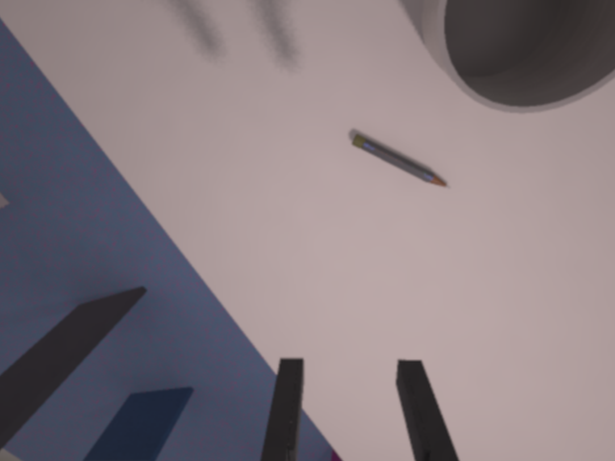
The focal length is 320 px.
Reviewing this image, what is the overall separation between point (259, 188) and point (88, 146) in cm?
109.8

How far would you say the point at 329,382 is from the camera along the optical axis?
1.586 feet

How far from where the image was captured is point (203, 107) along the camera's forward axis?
29.0cm

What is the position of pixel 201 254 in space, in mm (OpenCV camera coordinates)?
(-125, 27, 396)

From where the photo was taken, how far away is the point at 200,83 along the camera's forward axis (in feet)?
0.913

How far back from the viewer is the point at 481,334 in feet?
1.190

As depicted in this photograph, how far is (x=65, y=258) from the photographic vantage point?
4.968 ft

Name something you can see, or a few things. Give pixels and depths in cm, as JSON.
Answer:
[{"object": "pencil", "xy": [397, 160], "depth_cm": 26.4}]

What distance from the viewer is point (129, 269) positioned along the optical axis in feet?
4.774

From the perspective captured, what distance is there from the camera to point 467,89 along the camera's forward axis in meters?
0.145

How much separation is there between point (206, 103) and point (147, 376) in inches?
81.80

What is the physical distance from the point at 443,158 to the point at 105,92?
1.037 feet

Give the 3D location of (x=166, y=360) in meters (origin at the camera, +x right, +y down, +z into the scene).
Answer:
(-0.743, 0.684, 1.809)

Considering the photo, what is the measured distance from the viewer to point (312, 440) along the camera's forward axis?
1.935m
